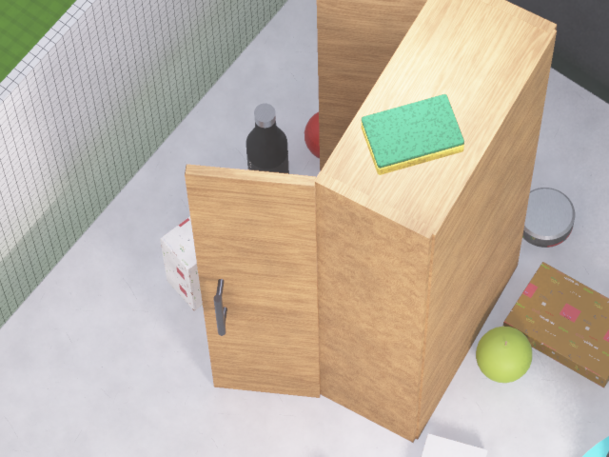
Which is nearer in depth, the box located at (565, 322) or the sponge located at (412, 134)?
sponge
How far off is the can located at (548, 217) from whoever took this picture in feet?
11
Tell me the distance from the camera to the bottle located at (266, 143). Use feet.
11
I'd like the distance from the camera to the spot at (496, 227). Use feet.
10
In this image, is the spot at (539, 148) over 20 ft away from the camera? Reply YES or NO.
NO
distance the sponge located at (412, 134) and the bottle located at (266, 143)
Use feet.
2
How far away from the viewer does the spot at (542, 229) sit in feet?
11
